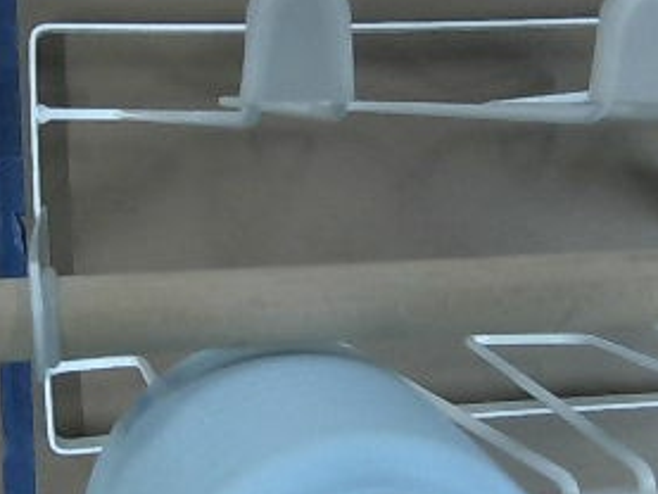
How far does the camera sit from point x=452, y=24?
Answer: 14.4 in.
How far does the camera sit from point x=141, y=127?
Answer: 13.6 in.
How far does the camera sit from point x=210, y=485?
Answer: 5.9 in.
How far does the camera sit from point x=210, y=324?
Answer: 7.2 in.
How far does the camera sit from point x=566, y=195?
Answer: 15.1 in.
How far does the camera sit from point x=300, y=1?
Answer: 7.8 in.
